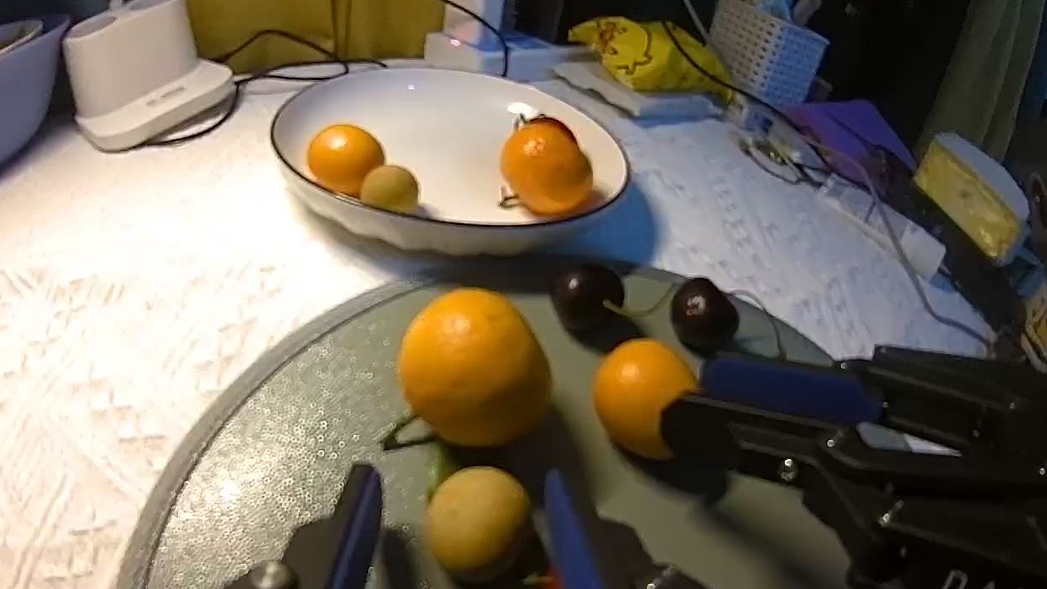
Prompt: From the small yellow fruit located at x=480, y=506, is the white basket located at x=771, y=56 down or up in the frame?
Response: up

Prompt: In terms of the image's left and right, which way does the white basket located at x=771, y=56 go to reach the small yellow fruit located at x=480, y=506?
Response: left

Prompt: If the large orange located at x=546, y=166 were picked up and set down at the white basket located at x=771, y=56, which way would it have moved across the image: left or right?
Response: right

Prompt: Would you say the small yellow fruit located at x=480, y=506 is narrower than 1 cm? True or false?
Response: false

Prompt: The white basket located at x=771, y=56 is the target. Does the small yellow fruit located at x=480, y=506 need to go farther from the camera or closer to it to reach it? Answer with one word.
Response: farther

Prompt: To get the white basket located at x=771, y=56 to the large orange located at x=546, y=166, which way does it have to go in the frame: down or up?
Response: down

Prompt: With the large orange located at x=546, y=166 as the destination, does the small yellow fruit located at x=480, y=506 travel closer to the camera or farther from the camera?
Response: farther

